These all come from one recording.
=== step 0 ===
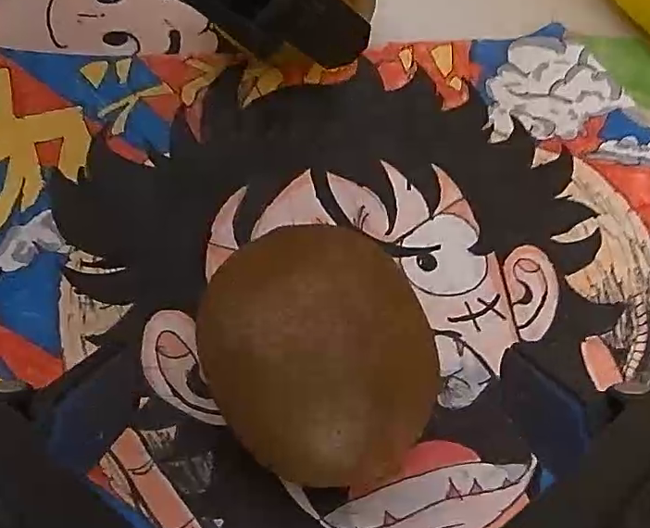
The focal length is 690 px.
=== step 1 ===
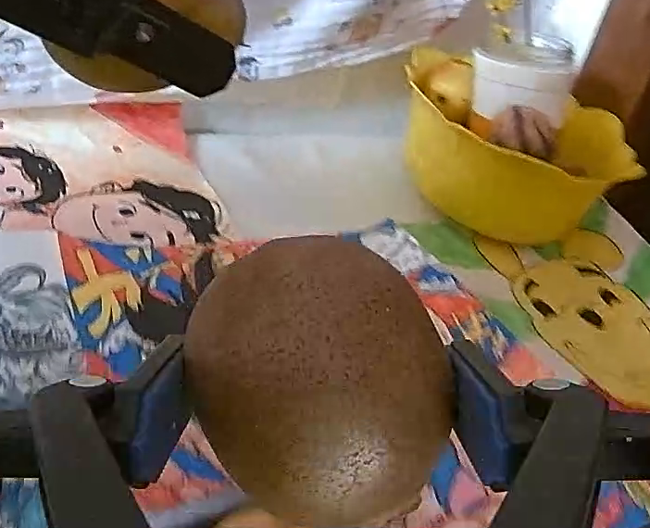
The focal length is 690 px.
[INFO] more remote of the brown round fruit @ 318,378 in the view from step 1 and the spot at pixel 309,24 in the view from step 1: spot at pixel 309,24 in the view from step 1
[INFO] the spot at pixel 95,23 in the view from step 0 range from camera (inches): 9.6
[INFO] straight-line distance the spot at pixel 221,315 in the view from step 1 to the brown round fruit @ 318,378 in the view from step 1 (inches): 0.9
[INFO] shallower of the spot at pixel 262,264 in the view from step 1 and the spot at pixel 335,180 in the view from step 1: spot at pixel 262,264 in the view from step 1
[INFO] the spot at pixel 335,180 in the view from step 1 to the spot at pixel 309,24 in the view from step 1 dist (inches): 5.1
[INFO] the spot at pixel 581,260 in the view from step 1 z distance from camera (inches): 22.5
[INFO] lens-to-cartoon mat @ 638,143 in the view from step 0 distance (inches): 9.9
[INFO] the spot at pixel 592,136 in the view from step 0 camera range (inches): 10.1
